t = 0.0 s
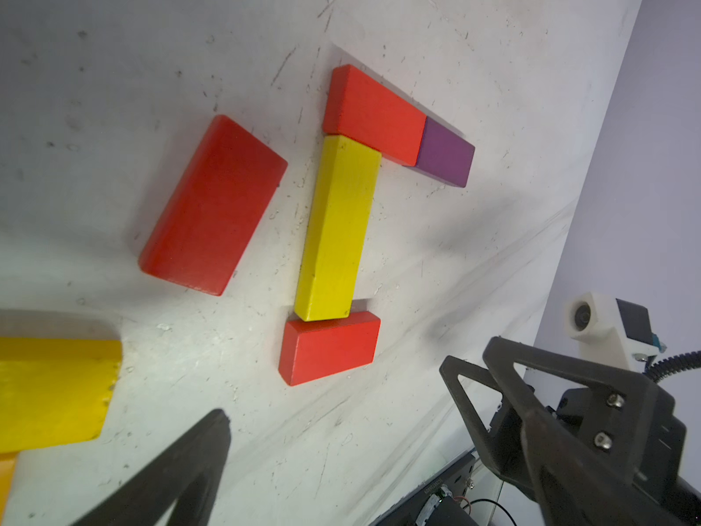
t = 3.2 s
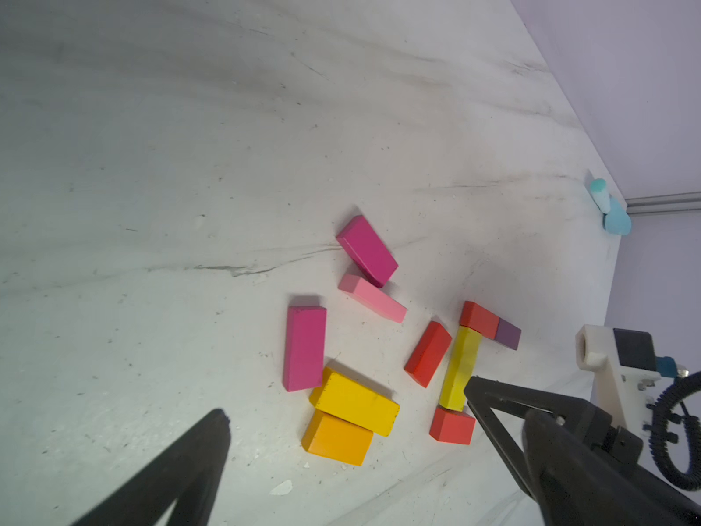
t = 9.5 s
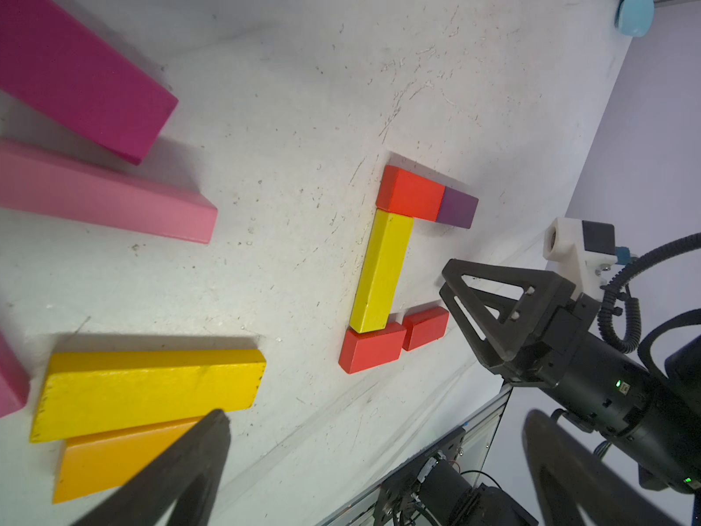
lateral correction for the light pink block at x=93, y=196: Left by 4 inches.
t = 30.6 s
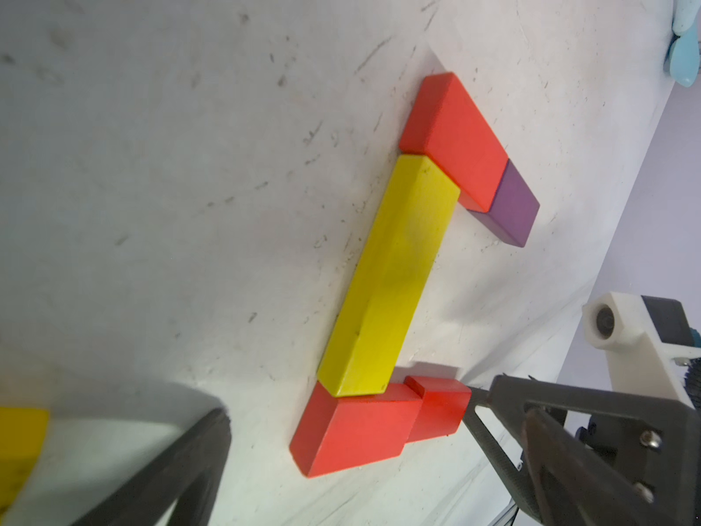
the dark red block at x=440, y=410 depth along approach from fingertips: 2 inches.
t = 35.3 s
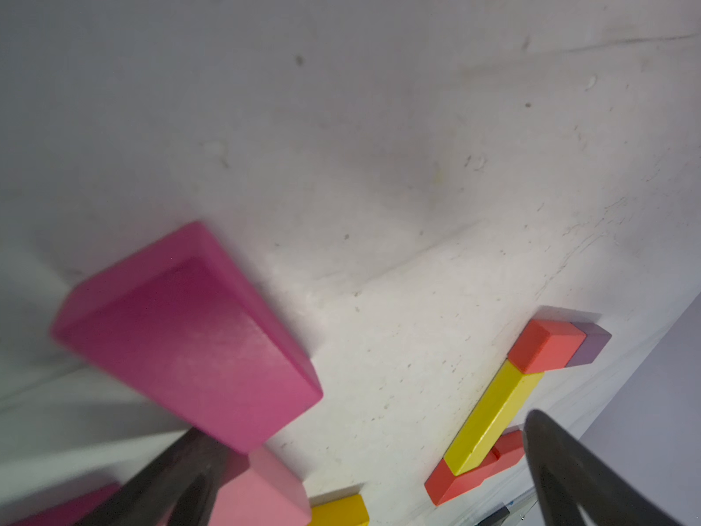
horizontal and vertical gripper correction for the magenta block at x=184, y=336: Left by 2 inches, up by 2 inches.
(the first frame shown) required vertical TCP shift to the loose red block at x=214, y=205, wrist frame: Up by 2 inches.
